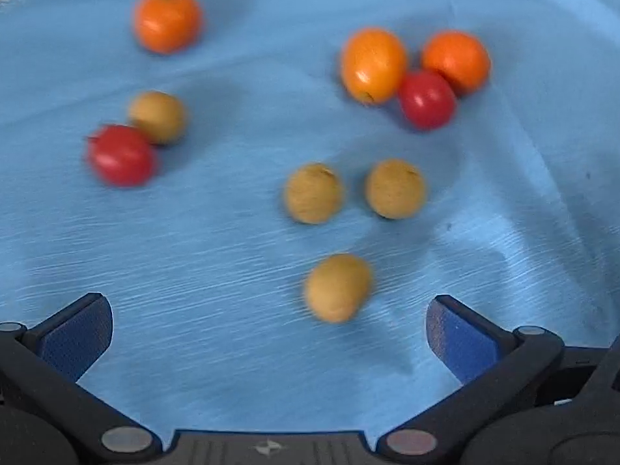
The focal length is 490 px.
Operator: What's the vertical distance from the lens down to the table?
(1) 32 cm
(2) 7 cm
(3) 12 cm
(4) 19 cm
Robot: (4) 19 cm
